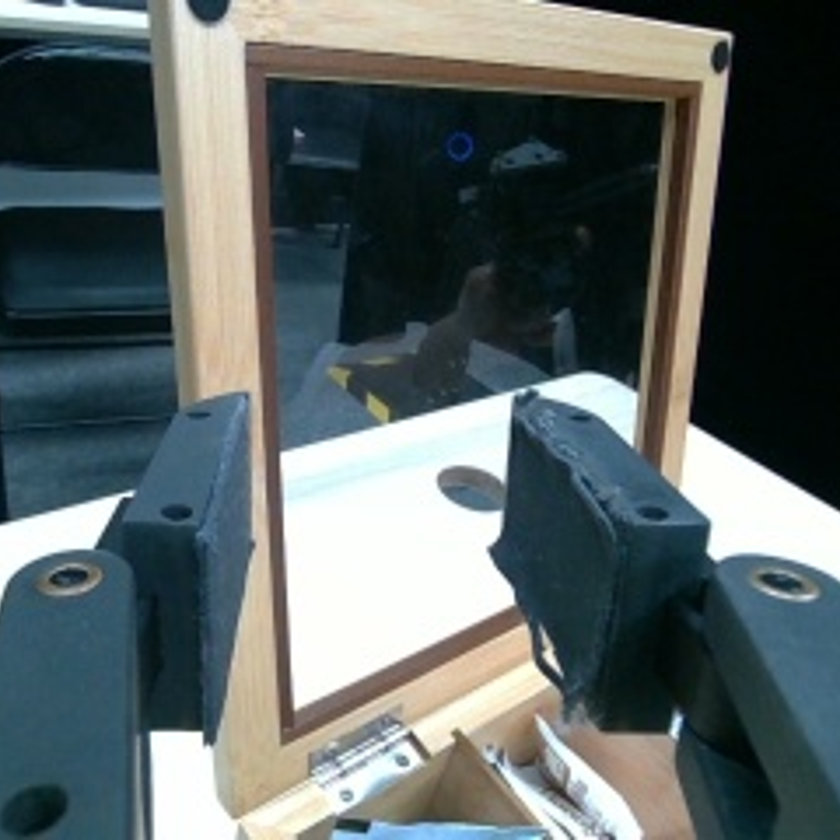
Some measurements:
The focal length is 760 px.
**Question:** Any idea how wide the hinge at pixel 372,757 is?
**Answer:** 1.9 centimeters

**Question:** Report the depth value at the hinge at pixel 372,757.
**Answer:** 24.6 centimeters

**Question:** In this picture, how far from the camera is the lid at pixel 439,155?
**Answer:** 21.3 centimeters

